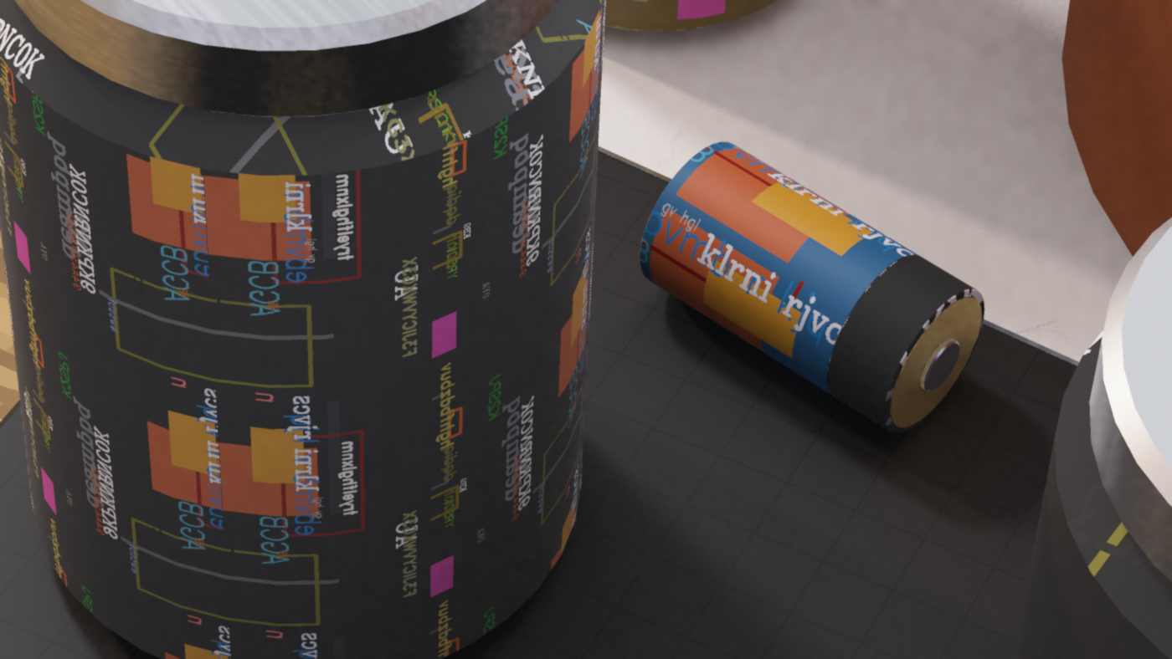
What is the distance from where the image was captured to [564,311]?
513 mm

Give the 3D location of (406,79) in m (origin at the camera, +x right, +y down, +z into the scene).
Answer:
(-0.022, -0.031, 0.459)

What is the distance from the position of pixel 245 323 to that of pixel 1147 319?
4.73 inches

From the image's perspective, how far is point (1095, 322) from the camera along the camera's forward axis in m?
0.600

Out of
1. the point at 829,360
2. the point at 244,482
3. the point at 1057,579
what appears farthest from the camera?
the point at 829,360

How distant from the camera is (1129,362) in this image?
0.428 metres

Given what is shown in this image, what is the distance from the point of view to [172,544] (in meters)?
0.518

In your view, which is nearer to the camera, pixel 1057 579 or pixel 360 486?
pixel 1057 579

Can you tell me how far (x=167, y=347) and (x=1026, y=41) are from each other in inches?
8.41

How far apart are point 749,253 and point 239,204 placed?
5.20 inches

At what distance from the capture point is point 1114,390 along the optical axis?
1.401 ft

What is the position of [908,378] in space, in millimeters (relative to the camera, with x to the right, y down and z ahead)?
(50, 8, 570)

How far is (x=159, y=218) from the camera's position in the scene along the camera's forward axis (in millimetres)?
470

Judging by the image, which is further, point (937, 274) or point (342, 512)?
point (937, 274)

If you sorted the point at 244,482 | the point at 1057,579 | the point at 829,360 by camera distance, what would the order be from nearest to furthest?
the point at 1057,579
the point at 244,482
the point at 829,360

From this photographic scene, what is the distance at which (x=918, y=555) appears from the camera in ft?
1.855

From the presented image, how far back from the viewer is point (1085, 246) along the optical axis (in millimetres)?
612

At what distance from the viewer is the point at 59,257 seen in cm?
48.9

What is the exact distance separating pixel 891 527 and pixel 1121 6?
0.306ft

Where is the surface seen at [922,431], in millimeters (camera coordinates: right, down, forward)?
(53, 16, 583)

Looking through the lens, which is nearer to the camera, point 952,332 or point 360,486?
point 360,486

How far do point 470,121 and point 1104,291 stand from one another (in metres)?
0.171

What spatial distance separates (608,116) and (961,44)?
6.5cm
